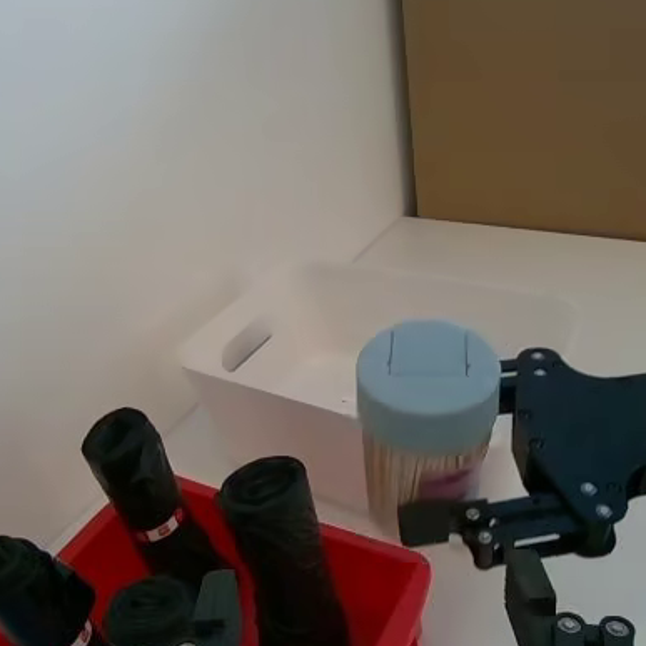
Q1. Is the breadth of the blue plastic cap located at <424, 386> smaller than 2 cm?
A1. no

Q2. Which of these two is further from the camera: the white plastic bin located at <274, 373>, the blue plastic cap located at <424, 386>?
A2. the white plastic bin

